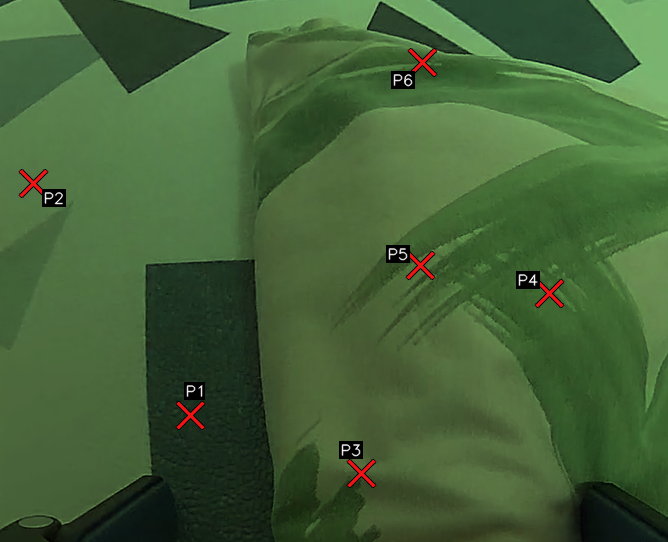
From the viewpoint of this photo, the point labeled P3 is 13 centimeters away.
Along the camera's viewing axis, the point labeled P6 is 18 centimeters out.
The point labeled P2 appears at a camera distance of 22 centimeters.
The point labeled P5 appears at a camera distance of 15 centimeters.
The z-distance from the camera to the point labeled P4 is 14 centimeters.
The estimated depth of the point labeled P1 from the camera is 17 centimeters.
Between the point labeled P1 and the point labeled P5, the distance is 7 centimeters.
